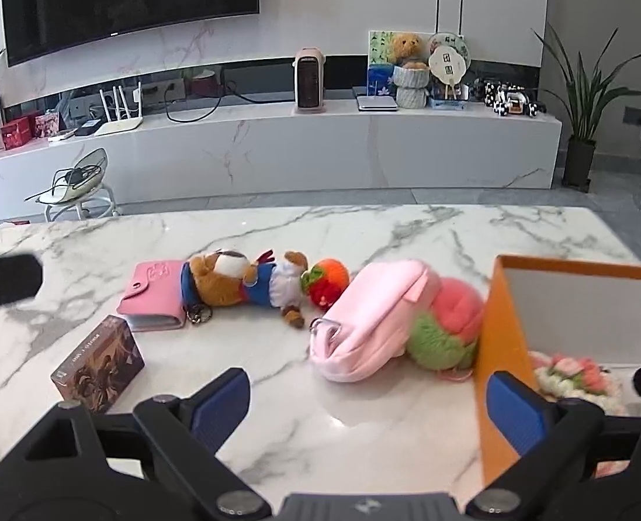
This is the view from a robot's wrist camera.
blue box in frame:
0
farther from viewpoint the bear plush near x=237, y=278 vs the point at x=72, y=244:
the point at x=72, y=244
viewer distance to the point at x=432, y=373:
37.1cm
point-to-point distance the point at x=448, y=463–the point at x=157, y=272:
37.7cm
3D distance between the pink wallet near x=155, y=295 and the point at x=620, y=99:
224.2cm
